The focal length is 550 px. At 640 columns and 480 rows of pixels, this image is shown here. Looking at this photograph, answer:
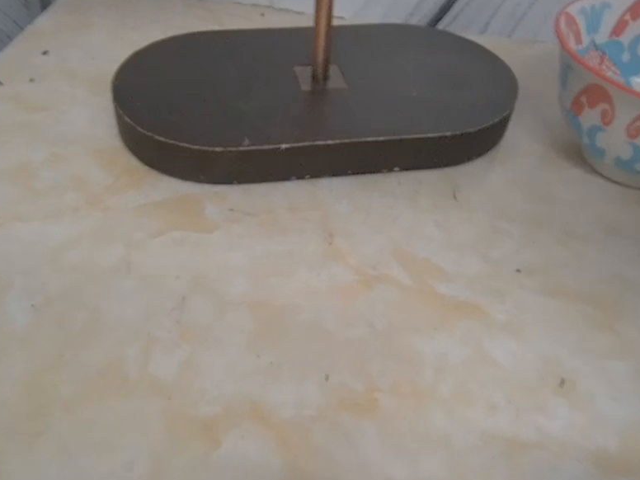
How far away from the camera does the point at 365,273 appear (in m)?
0.235

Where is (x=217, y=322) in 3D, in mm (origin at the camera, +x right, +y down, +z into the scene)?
(-40, 31, 207)

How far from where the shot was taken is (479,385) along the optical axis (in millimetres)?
200

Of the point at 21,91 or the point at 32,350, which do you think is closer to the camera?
the point at 32,350

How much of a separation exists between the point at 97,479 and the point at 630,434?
0.178m

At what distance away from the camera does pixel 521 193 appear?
0.938 ft

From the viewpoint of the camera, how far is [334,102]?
294 millimetres

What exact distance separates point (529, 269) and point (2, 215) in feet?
0.758

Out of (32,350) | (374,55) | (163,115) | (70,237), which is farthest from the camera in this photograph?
(374,55)

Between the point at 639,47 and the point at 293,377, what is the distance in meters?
0.264

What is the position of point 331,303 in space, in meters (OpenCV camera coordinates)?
(0.004, 0.025, 0.221)

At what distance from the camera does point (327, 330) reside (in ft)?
0.690

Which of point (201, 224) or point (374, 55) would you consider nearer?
point (201, 224)

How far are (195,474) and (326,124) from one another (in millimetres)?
171

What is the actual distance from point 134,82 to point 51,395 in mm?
168

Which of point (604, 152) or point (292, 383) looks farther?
point (604, 152)

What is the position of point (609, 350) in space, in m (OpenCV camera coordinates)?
(0.109, 0.041, 0.219)

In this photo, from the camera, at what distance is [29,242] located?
0.742 ft

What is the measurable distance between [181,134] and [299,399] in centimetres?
13.5

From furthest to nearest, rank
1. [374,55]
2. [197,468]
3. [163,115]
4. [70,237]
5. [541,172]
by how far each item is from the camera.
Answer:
[374,55] → [541,172] → [163,115] → [70,237] → [197,468]

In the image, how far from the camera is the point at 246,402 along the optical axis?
0.601 feet

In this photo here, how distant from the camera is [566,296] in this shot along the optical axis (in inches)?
9.38

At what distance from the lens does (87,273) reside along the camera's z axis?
218 millimetres
